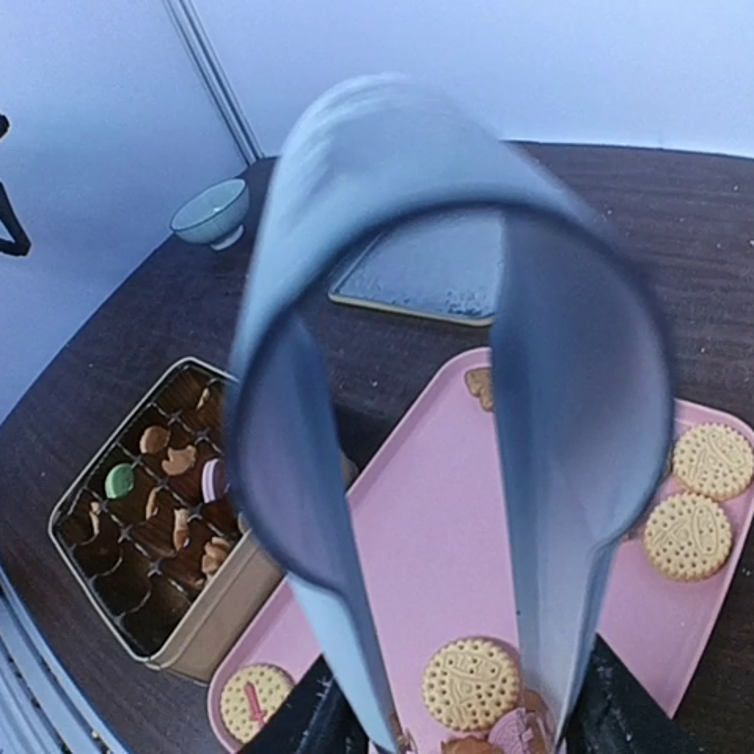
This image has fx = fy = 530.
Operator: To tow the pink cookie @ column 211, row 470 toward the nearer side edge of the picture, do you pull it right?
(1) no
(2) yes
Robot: (1)
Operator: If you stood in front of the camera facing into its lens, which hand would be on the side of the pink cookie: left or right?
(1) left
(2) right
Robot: (2)
